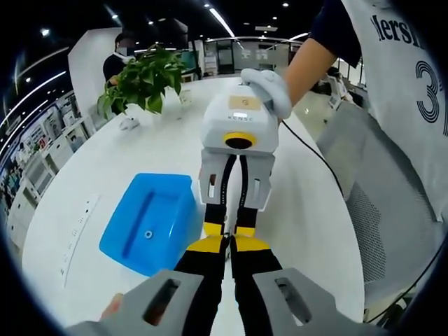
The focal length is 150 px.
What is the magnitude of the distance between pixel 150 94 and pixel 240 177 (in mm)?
440

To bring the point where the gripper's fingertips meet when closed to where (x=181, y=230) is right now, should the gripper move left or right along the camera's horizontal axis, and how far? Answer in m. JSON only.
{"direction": "left", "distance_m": 0.071}

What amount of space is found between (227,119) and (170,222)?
0.199 meters

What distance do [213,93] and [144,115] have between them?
44.7 centimetres

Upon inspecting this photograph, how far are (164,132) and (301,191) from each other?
1.567 feet

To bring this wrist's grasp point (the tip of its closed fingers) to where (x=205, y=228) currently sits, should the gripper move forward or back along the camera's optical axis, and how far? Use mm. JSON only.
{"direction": "forward", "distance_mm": 40}

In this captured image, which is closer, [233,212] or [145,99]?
[233,212]

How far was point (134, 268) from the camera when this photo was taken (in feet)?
0.399

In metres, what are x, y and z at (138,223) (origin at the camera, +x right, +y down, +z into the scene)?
(-0.162, 0.102, 0.222)

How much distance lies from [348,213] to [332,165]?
14.1cm

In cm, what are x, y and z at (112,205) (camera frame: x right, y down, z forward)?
(-26.1, 8.5, 25.5)

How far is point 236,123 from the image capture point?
0.108 meters

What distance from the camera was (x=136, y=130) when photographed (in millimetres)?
551

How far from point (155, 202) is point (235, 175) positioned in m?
0.173

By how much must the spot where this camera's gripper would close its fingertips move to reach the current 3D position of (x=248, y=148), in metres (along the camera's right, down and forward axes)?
(0.016, -0.077, 0.016)

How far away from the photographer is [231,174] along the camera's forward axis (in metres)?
0.309

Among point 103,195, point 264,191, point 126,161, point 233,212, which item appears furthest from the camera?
point 126,161

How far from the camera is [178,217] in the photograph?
19.2 centimetres

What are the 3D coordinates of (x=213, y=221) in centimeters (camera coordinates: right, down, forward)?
(-1.4, 5.9, 15.7)

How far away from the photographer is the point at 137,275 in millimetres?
152

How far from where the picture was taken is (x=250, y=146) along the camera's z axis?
12.7 cm

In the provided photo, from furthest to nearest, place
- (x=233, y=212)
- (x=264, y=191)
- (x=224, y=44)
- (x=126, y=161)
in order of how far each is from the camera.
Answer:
(x=224, y=44), (x=126, y=161), (x=233, y=212), (x=264, y=191)

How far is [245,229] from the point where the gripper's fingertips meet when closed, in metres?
0.041

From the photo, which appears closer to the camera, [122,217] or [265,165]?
[265,165]

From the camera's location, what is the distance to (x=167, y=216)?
0.770 ft

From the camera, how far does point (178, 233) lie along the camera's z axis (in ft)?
0.620

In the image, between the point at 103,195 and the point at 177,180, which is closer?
the point at 177,180
